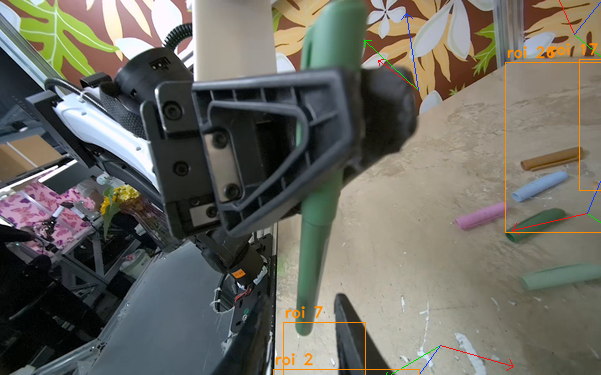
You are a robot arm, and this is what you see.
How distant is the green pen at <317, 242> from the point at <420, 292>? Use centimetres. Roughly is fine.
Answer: 25
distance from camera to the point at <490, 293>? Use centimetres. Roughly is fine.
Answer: 22
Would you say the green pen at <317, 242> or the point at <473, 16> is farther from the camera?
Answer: point at <473, 16>
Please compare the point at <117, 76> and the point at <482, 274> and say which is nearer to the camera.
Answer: point at <117, 76>
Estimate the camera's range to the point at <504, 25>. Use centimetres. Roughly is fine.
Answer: 53
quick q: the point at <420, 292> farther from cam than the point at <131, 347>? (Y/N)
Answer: N
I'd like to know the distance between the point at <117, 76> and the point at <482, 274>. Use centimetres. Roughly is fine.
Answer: 38
